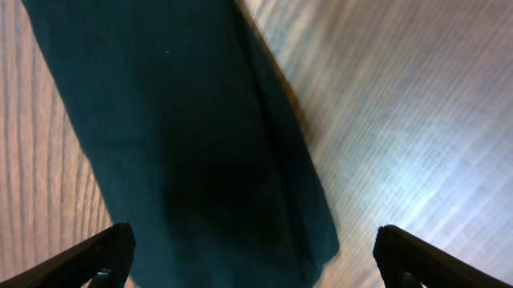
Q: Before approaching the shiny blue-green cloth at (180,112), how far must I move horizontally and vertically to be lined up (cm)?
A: Just 3.8 centimetres left and 3.0 centimetres up.
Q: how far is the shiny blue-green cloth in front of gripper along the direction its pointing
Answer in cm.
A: Something like 5.5 centimetres.
